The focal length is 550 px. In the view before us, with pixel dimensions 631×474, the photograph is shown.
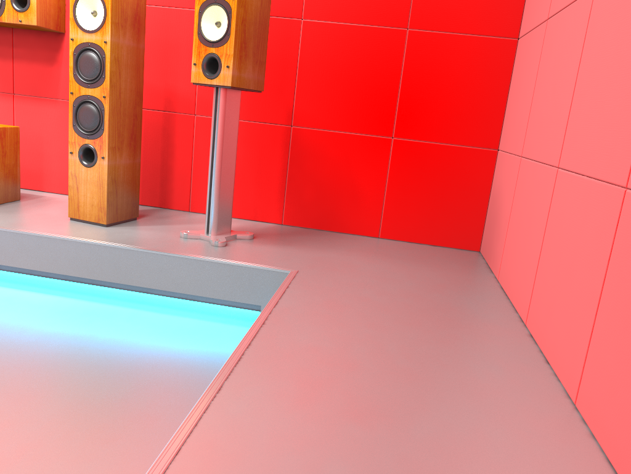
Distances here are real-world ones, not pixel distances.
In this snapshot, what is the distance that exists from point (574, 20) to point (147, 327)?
1.75 metres

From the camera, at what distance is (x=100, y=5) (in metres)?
2.19

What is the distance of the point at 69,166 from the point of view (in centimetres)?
237

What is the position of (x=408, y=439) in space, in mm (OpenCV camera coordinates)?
(178, 386, 1041)

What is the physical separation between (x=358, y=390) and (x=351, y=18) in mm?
1921

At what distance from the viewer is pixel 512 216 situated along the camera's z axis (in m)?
2.11

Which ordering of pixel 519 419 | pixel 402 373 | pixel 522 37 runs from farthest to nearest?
pixel 522 37 > pixel 402 373 > pixel 519 419

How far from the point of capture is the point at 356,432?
41.2 inches

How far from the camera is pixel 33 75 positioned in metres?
2.85

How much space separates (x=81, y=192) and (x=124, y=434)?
1.33 meters

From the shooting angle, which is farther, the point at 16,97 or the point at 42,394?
the point at 16,97

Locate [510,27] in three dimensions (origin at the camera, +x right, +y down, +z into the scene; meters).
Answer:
(0.88, -0.94, 2.47)

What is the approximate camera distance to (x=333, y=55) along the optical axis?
8.55ft

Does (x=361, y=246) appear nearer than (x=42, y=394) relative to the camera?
No

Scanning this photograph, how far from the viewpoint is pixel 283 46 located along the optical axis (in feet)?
8.63

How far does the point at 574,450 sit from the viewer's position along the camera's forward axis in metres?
1.07

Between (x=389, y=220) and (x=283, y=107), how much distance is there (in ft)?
2.51

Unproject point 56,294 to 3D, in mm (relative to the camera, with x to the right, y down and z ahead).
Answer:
(-1054, 234, 2223)

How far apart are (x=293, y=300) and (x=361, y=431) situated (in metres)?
0.71

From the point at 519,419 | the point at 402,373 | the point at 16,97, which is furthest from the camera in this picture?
the point at 16,97

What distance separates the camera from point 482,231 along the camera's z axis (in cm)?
267

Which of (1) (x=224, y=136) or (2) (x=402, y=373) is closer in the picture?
(2) (x=402, y=373)

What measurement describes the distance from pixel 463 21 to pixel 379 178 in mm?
806
